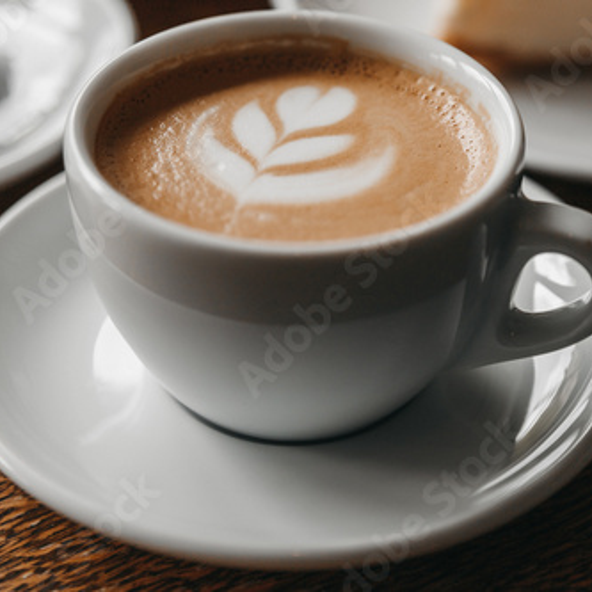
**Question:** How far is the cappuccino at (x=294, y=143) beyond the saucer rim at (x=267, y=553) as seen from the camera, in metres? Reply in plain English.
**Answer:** The cappuccino at (x=294, y=143) is 0.049 metres farther back.

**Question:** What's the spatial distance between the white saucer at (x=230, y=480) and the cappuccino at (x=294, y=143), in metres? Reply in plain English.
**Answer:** Roughly 0.077 metres.

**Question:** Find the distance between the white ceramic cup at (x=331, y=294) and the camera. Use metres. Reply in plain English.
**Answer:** Its depth is about 0.280 metres.

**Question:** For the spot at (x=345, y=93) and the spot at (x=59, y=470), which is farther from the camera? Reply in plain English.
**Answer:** My answer is the spot at (x=345, y=93).

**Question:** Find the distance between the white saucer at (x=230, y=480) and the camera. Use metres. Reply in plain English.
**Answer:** The depth is 0.298 metres.

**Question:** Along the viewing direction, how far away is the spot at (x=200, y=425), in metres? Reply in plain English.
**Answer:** I'd say 0.313 metres.

